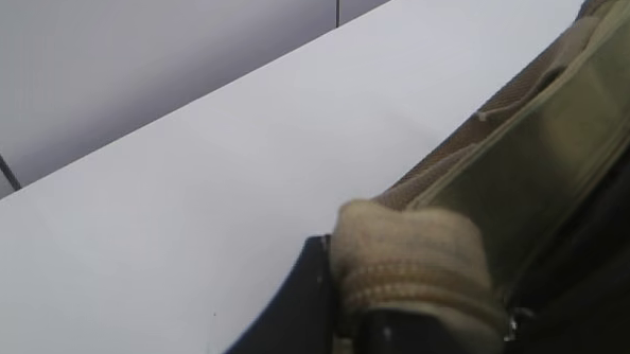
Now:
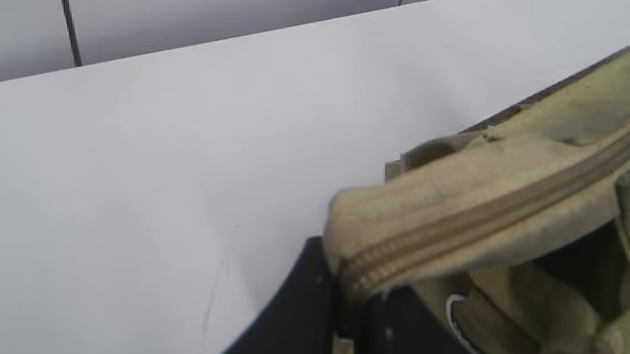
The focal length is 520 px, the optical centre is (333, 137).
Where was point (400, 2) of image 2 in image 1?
[336, 24]
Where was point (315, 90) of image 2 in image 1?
[269, 139]
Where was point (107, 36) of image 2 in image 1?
[41, 147]
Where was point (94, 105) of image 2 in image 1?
[42, 223]
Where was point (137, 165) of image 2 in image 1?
[99, 275]
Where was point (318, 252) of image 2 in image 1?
on the gripper
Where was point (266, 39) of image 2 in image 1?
[208, 101]
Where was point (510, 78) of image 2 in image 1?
[464, 68]
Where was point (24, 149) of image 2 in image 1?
out of view
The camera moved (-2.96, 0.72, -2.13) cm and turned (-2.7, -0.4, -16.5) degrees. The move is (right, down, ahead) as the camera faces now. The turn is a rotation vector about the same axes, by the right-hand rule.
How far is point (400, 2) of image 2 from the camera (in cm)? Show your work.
Match in image 1: (336, 24)
Lens distortion: small
Without the rotation = (336, 24) rotated by (2.7, 0.4, 16.5) degrees = (376, 4)
Shift in x = 376 - 400 = -24 px
Pixels from centre = 376 - 333 = 43 px
Depth = (focal length * move right - pixels from centre * move ahead) / shift = (520 * (-2.96) - 43 * (-2.13)) / (-24) = (-1539.2 - (-91.59)) / (-24) = -1447.61 / (-24) = 60.3 cm
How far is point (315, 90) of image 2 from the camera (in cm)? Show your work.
Match in image 1: (269, 139)
Lens distortion: small
Without the rotation = (269, 139) rotated by (2.7, 0.4, 16.5) degrees = (278, 97)
Shift in x = 278 - 315 = -37 px
Pixels from centre = 278 - 333 = -55 px
Depth = (focal length * move right - pixels from centre * move ahead) / shift = (520 * (-2.96) - (-55) * (-2.13)) / (-37) = (-1539.2 - 117.15) / (-37) = -1656.35 / (-37) = 44.8 cm
